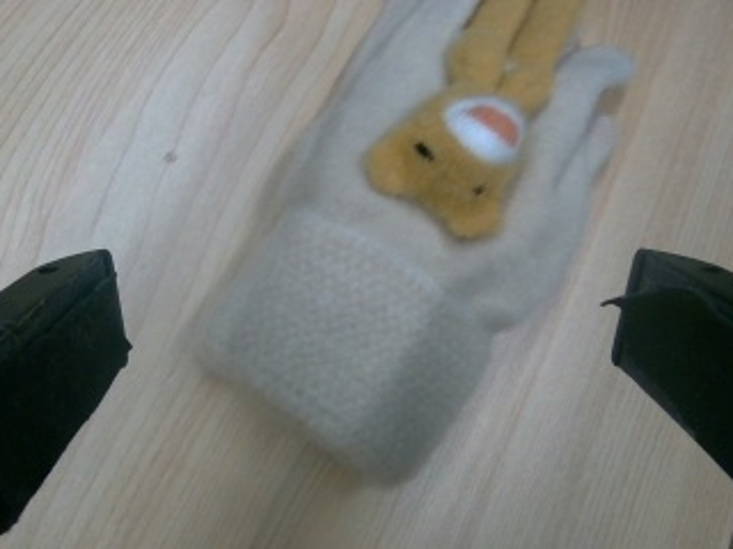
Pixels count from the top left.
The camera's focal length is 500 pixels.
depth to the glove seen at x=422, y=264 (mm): 135
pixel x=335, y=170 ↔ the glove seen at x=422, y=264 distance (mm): 35
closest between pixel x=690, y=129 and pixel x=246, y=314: pixel x=246, y=314
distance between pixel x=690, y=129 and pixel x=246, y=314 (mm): 203
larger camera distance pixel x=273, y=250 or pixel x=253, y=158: pixel x=253, y=158
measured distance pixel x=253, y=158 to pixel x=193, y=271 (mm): 46
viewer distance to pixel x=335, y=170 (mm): 137
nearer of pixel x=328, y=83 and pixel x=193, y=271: pixel x=193, y=271
